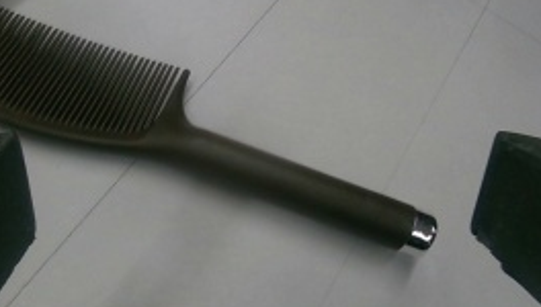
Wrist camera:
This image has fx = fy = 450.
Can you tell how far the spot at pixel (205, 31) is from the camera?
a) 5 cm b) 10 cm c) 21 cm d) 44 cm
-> c) 21 cm
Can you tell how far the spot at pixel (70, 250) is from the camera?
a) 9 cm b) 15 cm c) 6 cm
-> b) 15 cm
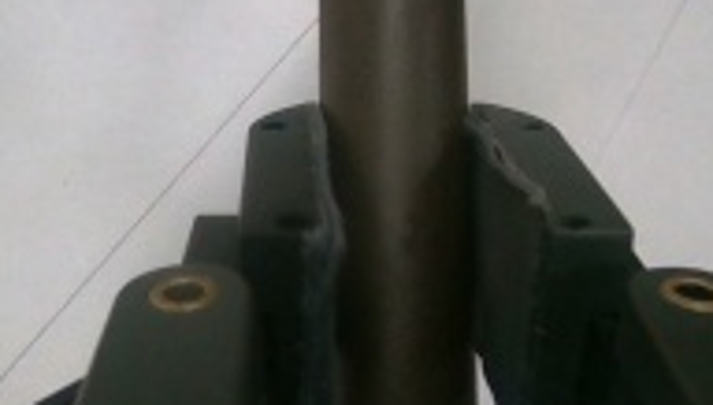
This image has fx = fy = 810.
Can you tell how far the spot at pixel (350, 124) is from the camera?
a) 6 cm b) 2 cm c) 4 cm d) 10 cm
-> d) 10 cm
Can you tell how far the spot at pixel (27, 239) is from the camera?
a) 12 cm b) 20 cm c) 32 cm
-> b) 20 cm
